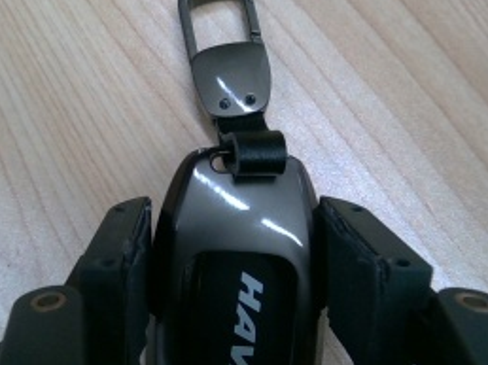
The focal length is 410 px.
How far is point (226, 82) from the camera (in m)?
0.109
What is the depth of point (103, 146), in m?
0.119
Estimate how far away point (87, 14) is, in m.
0.124
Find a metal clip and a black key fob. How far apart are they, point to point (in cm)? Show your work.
Metal clip: at (229, 67), depth ~ 11.0 cm
Black key fob: at (235, 295), depth ~ 8.0 cm
Gap in the image plane ~ 5.5 cm
Depth gap = 11.0 - 8.0 = 3.0 cm
Straight-line distance = sqrt(gap in the image plane**2 + depth gap**2) = sqrt(5.5**2 + 3.0**2) = 6.3 cm
